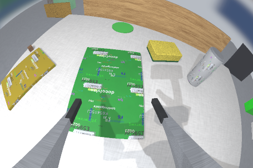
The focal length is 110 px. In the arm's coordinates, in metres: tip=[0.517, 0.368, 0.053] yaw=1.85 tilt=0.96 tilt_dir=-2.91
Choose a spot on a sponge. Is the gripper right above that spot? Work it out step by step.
Sponge: at (163, 51)
Where the gripper would land if lowered vertically: (113, 114)
Gap right in the image ≈ 0.148 m
Gap up in the image ≈ 0.178 m
Image right, in the arm's axes = (cos(yaw), sin(yaw)) = (cos(1.85), sin(1.85)) = (-0.276, 0.961)
Image up, in the arm's axes = (-sin(yaw), cos(yaw)) = (-0.961, -0.276)
Move = gap right · image right + gap up · image up = 0.148 · (-0.276, 0.961) + 0.178 · (-0.961, -0.276) = (-0.212, 0.093) m
Target = tip + move = (0.517, 0.368) + (-0.212, 0.093) = (0.305, 0.461) m
Distance to move = √((-0.212)² + 0.093²) = 0.232 m
Lined up (within 0.02 m)? 0.232 ≥ 0.02, so no
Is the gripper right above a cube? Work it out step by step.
Cube: at (30, 48)
Where the gripper would land if lowered vertically: (113, 114)
Gap right in the image ≈ -0.322 m
Gap up in the image ≈ 0.210 m
Image right, in the arm's axes = (cos(yaw), sin(yaw)) = (cos(1.85), sin(1.85)) = (-0.276, 0.961)
Image up, in the arm's axes = (-sin(yaw), cos(yaw)) = (-0.961, -0.276)
Move = gap right · image right + gap up · image up = -0.322 · (-0.276, 0.961) + 0.210 · (-0.961, -0.276) = (-0.113, -0.367) m
Target = tip + move = (0.517, 0.368) + (-0.113, -0.367) = (0.404, 0.001) m
Distance to move = √((-0.113)² + (-0.367)²) = 0.384 m
Lined up (within 0.02 m)? 0.384 ≥ 0.02, so no
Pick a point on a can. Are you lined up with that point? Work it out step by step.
Can: at (205, 66)
Where the gripper would land if lowered vertically: (113, 114)
Gap right in the image ≈ 0.237 m
Gap up in the image ≈ 0.090 m
Image right, in the arm's axes = (cos(yaw), sin(yaw)) = (cos(1.85), sin(1.85)) = (-0.276, 0.961)
Image up, in the arm's axes = (-sin(yaw), cos(yaw)) = (-0.961, -0.276)
Move = gap right · image right + gap up · image up = 0.237 · (-0.276, 0.961) + 0.090 · (-0.961, -0.276) = (-0.152, 0.203) m
Target = tip + move = (0.517, 0.368) + (-0.152, 0.203) = (0.365, 0.571) m
Distance to move = √((-0.152)² + 0.203²) = 0.254 m
Lined up (within 0.02 m)? 0.254 ≥ 0.02, so no
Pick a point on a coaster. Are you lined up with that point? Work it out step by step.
Coaster: at (122, 27)
Where the gripper would land if lowered vertically: (113, 114)
Gap right in the image ≈ 0.032 m
Gap up in the image ≈ 0.350 m
Image right, in the arm's axes = (cos(yaw), sin(yaw)) = (cos(1.85), sin(1.85)) = (-0.276, 0.961)
Image up, in the arm's axes = (-sin(yaw), cos(yaw)) = (-0.961, -0.276)
Move = gap right · image right + gap up · image up = 0.032 · (-0.276, 0.961) + 0.350 · (-0.961, -0.276) = (-0.345, -0.066) m
Target = tip + move = (0.517, 0.368) + (-0.345, -0.066) = (0.172, 0.302) m
Distance to move = √((-0.345)² + (-0.066)²) = 0.351 m
Lined up (within 0.02 m)? 0.351 ≥ 0.02, so no
